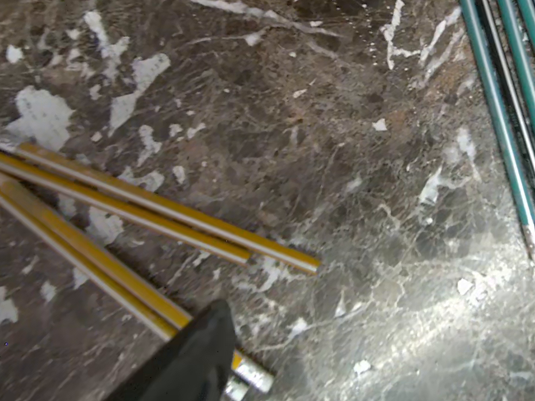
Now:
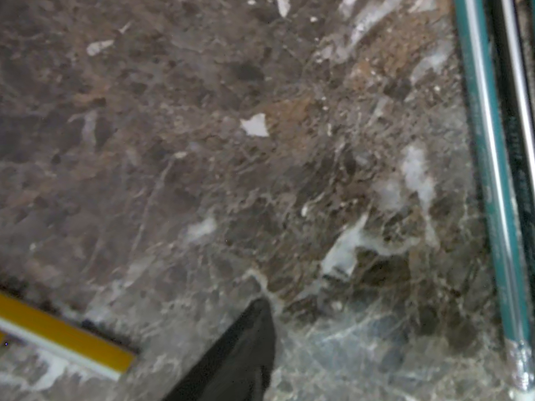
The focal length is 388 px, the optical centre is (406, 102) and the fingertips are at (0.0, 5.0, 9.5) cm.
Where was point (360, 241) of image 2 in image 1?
[439, 182]
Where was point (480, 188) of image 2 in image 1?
[498, 146]
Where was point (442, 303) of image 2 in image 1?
[486, 212]
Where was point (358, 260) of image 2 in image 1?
[438, 193]
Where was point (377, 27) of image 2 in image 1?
[438, 70]
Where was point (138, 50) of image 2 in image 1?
[319, 93]
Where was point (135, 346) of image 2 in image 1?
[318, 257]
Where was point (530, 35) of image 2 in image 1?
[513, 66]
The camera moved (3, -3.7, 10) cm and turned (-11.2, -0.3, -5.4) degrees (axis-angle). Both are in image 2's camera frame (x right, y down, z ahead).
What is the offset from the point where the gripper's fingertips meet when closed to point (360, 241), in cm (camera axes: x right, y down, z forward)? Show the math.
Same point in image 1: (439, 182)
Lens distortion: small
Corrected for the turn = (439, 182) rotated by (11.2, 0.3, 5.4) degrees = (436, 108)
Parallax in y = 108 − 241 = -133 px
Pixels from centre = 108 − 102 = 6 px
Depth = (focal length × move down − pixels from centre × move ahead) ÷ parallax = (388 × (-3.7) − 6 × 10) ÷ (-133) = (-1435.6 − 60) ÷ (-133) = -1495.6 ÷ (-133) = 11.2 cm
Right of the camera ≈ -1.3 cm
Down from the camera ≈ 3.8 cm
From the fingertips = (right, down, depth) − fingertips = (-1.3, 3.8, 11.2) − (0.0, 5.0, 9.5) = (-1.3, -1.2, 1.7) cm
Would closing now pinch that exact spot? no
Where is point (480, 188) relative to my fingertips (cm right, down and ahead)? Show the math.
Same point in image 1: (498, 146)
Lens distortion: small
Corrected for the turn = (498, 146) rotated by (11.2, 0.3, 5.4) degrees = (499, 79)
Parallax in y = 79 − 188 = -109 px
Pixels from centre = 79 − 102 = -23 px
Depth = (focal length × move down − pixels from centre × move ahead) ÷ parallax = (388 × (-3.7) − (-23) × 10) ÷ (-109) = (-1435.6 − (-230)) ÷ (-109) = -1205.6 ÷ (-109) = 11.1 cm
Right of the camera ≈ 2.1 cm
Down from the camera ≈ 2.3 cm
From the fingertips = (right, down, depth) − fingertips = (2.1, 2.3, 11.1) − (0.0, 5.0, 9.5) = (2.1, -2.7, 1.6) cm
Would closing now pinch that exact spot? no
